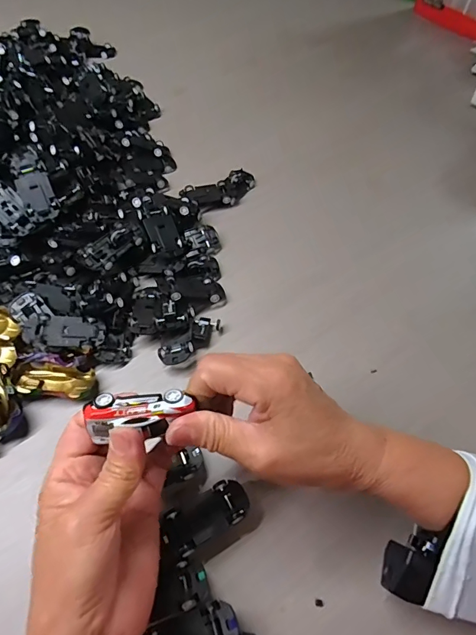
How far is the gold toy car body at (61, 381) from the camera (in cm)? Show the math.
Edge pixels: (12, 377), (99, 384)
Real size ≈ 7.5 cm
Size in pixels = √((99 - 12)² + (384 - 377)²) = 87 px
Focal length ≈ 420 px
Depth = focal length · real size / size in pixels = 420 · 7.5 / 87 = 36.2 cm
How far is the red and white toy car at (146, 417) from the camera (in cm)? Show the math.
Edge pixels: (84, 421), (197, 407)
Real size ≈ 6.7 cm
Size in pixels = √((197 - 84)² + (421 - 407)²) = 114 px
Depth = focal length · real size / size in pixels = 420 · 6.7 / 114 = 24.7 cm
